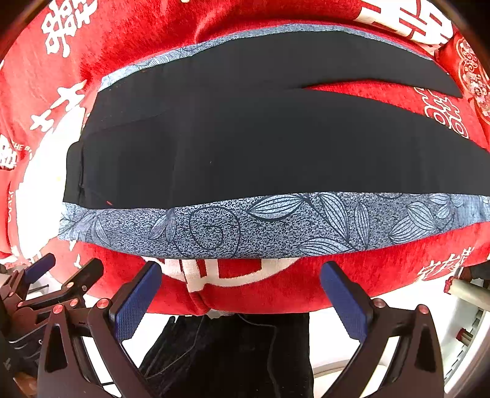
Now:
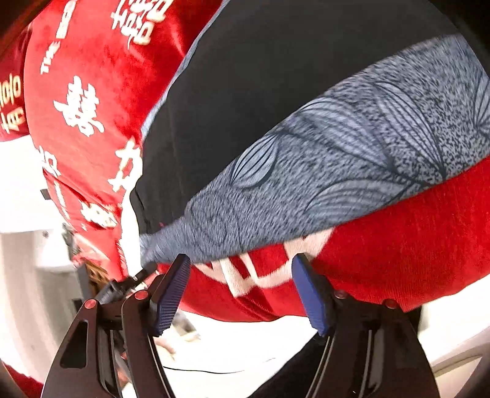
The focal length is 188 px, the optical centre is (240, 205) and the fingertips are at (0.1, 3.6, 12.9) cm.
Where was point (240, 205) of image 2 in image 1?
[248, 227]
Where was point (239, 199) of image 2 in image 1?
[249, 223]
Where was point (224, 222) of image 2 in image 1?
[223, 234]
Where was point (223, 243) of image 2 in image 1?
[214, 249]
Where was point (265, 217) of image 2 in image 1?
[268, 242]
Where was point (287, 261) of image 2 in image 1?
[259, 271]
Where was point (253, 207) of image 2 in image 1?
[259, 232]
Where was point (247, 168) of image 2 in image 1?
[269, 207]
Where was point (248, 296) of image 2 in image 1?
[201, 292]
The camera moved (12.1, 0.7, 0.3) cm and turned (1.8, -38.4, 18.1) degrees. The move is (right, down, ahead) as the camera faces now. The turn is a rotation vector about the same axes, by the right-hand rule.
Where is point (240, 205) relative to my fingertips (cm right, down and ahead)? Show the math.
In image 1: (248, 227)
Lens distortion: small
Corrected for the turn = (248, 227) rotated by (-1.8, 38.4, -18.1) degrees = (412, 212)
Disparity in x = 412 − 240 = 172 px
Pixels from centre = 412 − 240 = 172 px
Depth = (focal length × move right − pixels from centre × move ahead) ÷ disparity = (188 × 12.1 − 172 × 0.3) ÷ 172 = (2274.8 − 51.6) ÷ 172 = 2223.2 ÷ 172 = 12.9 cm
Right of the camera = (x − centre x) × depth ÷ focal length = (240 − 240) × 12.9 ÷ 188 = 0.0 cm
Down from the camera = (y − centre y) × depth ÷ focal length = (205 − 205) × 12.9 ÷ 188 = 0.0 cm
From the fingertips = (right, down, depth) − fingertips = (0.0, 0.0, 12.9) − (0.1, 3.6, 12.9) = (-0.1, -3.6, 0.0) cm
Between the fingers? no
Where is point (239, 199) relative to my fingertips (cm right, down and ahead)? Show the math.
In image 1: (249, 223)
Lens distortion: small
Corrected for the turn = (249, 223) rotated by (-1.8, 38.4, -18.1) degrees = (411, 206)
Disparity in x = 411 − 239 = 172 px
Pixels from centre = 411 − 240 = 171 px
Depth = (focal length × move right − pixels from centre × move ahead) ÷ disparity = (188 × 12.1 − 171 × 0.3) ÷ 172 = (2274.8 − 51.3) ÷ 172 = 2223.5 ÷ 172 = 12.9 cm
Right of the camera = (x − centre x) × depth ÷ focal length = (239 − 240) × 12.9 ÷ 188 = -0.1 cm
Down from the camera = (y − centre y) × depth ÷ focal length = (199 − 205) × 12.9 ÷ 188 = -0.4 cm
From the fingertips = (right, down, depth) − fingertips = (-0.1, -0.4, 12.9) − (0.1, 3.6, 12.9) = (-0.2, -4.0, 0.0) cm
Between the fingers? no
